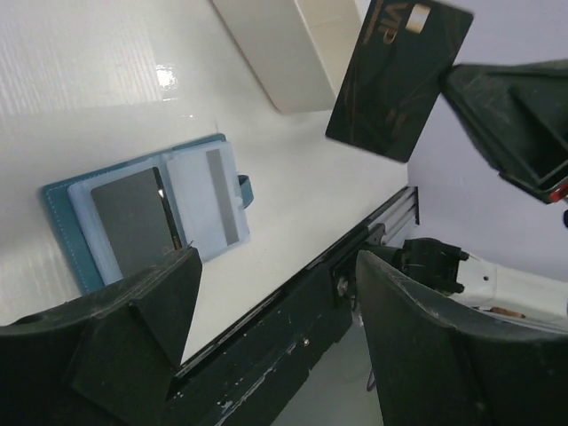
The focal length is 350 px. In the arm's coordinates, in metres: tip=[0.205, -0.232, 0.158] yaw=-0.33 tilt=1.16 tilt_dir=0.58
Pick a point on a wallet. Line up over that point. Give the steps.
Wallet: pixel (121, 216)
Spot straight below the gripper: (112, 229)
Gap right in the picture: about 0.006 m
Gap up in the picture: about 0.008 m
Picture right, in the arm's axes = (cos(yaw), sin(yaw)) = (cos(-0.33), sin(-0.33)) = (0.946, -0.324)
Picture up, in the arm's axes = (-sin(yaw), cos(yaw)) = (0.324, 0.946)
Move = gap right * picture right + gap up * picture up = 0.006 * (0.946, -0.324) + 0.008 * (0.324, 0.946) = (0.008, 0.006) m
Target = tip + move = (0.205, -0.232) + (0.008, 0.006) = (0.213, -0.226) m
Distance to move = sqrt(0.008^2 + 0.006^2) = 0.010 m
Lined up before moving (within 0.02 m)? 0.010 < 0.02, so yes
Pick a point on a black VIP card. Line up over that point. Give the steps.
Black VIP card: pixel (409, 43)
Spot straight below the gripper: (112, 229)
Gap right in the picture: about 0.078 m
Gap up in the picture: about 0.107 m
Picture right, in the arm's axes = (cos(yaw), sin(yaw)) = (cos(-0.33), sin(-0.33)) = (0.946, -0.324)
Picture up, in the arm's axes = (-sin(yaw), cos(yaw)) = (0.324, 0.946)
Move = gap right * picture right + gap up * picture up = 0.078 * (0.946, -0.324) + 0.107 * (0.324, 0.946) = (0.108, 0.076) m
Target = tip + move = (0.205, -0.232) + (0.108, 0.076) = (0.313, -0.156) m
Distance to move = sqrt(0.108^2 + 0.076^2) = 0.132 m
Lined up before moving (within 0.02 m)? 0.132 >= 0.02, so no
